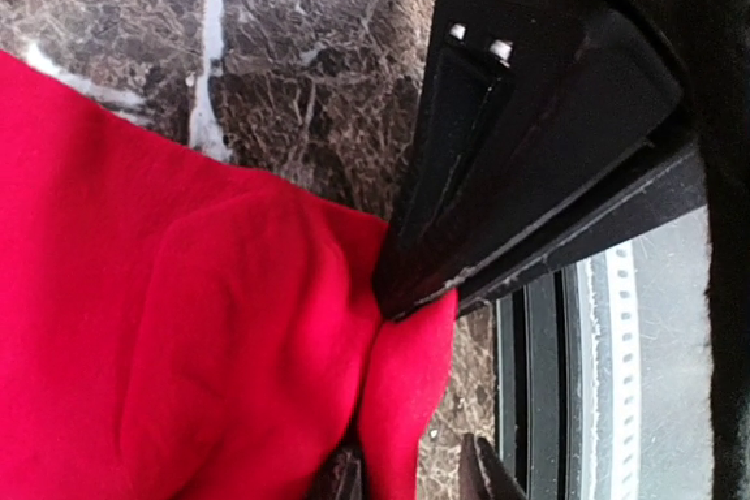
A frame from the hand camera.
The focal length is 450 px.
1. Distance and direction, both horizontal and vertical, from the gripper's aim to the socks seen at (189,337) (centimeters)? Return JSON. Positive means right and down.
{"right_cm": -3.9, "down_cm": -3.8}
